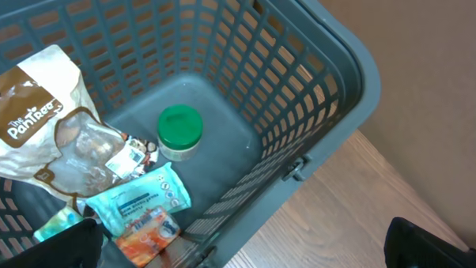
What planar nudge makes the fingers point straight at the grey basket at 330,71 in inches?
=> Right 4.3 in and up 0.6 in
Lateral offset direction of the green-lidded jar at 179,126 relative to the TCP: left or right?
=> Left
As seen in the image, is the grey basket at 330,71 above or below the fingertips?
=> Above
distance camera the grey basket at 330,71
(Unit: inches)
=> Approx. 11.6 in
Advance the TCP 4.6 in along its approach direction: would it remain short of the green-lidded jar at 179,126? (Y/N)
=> Y
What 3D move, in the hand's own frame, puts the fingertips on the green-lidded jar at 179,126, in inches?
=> Left 3.3 in, down 2.8 in and forward 11.0 in
